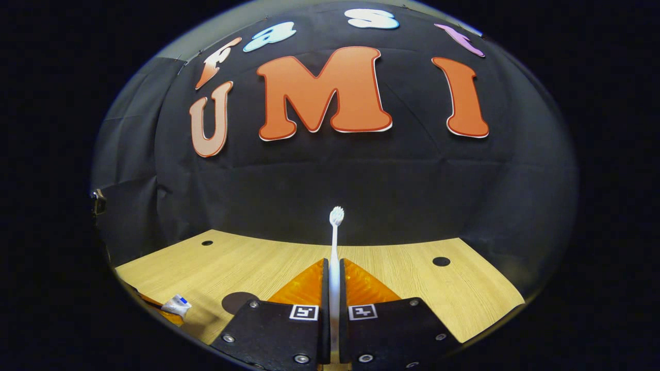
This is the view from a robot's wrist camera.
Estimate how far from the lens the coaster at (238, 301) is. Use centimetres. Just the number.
22.9
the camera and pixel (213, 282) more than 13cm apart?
yes
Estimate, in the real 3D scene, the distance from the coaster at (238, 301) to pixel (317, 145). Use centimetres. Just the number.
46.5
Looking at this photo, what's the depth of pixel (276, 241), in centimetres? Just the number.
56.4
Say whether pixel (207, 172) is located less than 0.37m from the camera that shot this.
no
